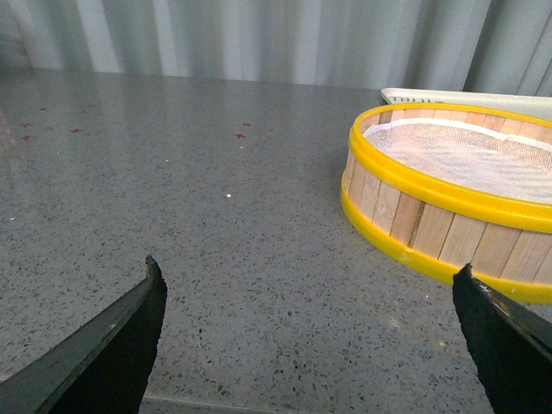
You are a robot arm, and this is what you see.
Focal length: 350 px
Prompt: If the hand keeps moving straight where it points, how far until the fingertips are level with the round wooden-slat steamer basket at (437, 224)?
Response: 10.7 centimetres

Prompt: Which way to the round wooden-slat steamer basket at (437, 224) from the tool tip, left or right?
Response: Right

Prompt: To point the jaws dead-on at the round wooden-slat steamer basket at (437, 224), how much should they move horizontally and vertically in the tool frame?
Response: Right by 9.4 centimetres / down by 4.7 centimetres

